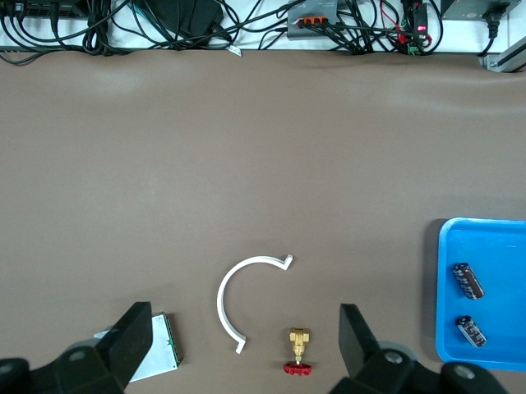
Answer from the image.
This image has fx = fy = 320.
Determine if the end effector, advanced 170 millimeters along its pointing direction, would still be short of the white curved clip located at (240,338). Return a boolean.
True
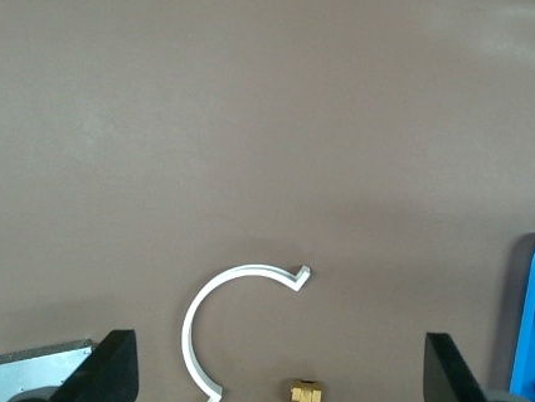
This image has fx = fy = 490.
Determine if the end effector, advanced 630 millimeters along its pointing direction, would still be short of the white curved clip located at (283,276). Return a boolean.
False
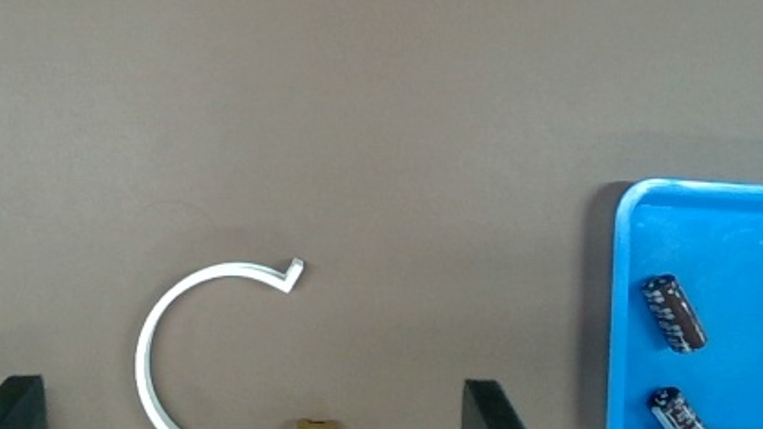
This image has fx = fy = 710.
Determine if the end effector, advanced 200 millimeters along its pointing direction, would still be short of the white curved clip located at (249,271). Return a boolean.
True
